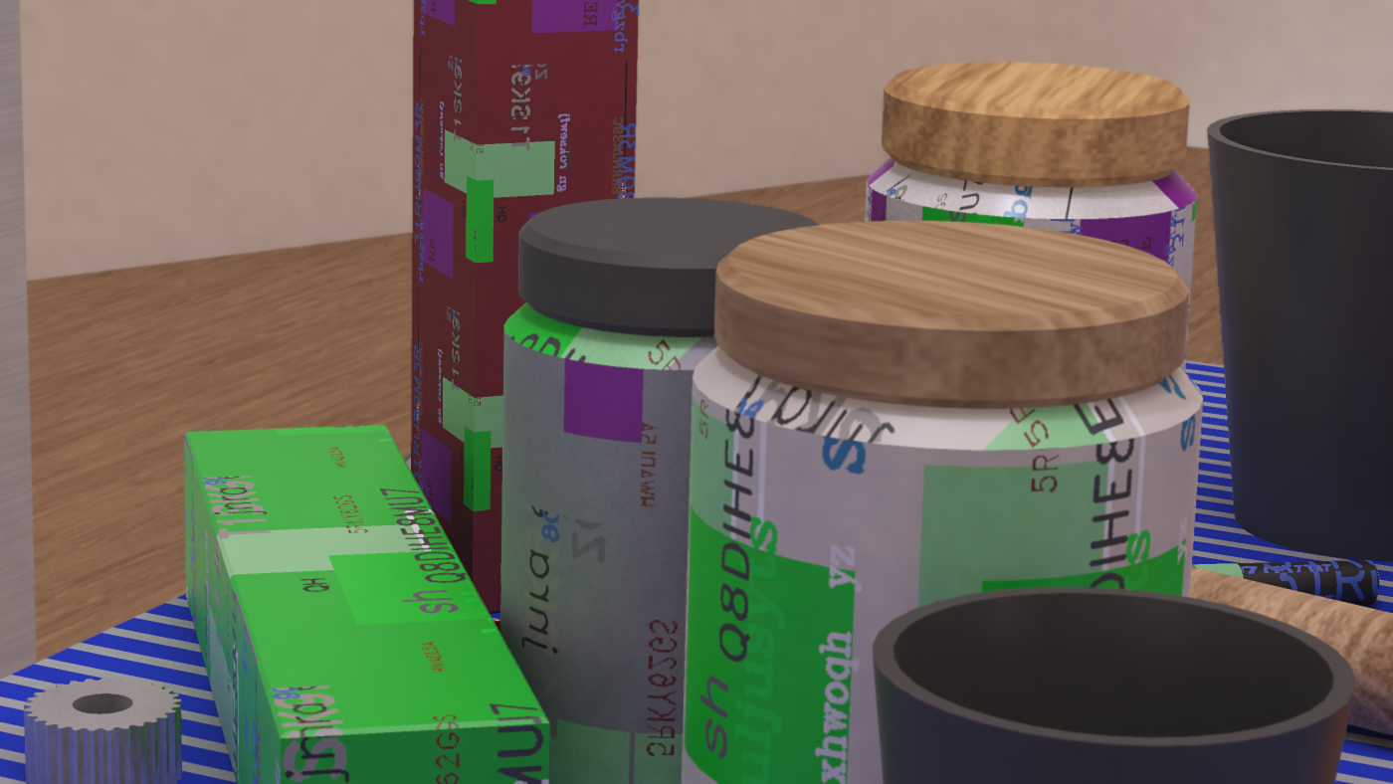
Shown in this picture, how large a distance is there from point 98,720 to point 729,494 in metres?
0.162

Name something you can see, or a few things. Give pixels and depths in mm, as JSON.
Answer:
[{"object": "jar", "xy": [914, 463], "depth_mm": 491}]

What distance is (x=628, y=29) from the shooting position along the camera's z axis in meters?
0.706

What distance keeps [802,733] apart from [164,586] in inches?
95.90

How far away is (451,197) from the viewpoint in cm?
71.5

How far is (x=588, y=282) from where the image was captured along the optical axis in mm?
574

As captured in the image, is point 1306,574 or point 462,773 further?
point 1306,574

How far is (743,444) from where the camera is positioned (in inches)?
19.95

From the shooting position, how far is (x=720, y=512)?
51.5cm

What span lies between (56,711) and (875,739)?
188 millimetres

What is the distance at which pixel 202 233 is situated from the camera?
4.248 m

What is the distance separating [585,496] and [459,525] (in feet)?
0.497

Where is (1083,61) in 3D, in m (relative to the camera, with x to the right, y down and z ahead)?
(0.635, -0.543, 5.243)

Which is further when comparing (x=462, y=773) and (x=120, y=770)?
(x=120, y=770)

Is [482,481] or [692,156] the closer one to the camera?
[482,481]

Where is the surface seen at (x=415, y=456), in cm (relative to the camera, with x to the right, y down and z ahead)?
(-6.6, 1.5, 75.2)

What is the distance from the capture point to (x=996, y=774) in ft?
1.390

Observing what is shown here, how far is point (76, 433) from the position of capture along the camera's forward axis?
338.8 cm
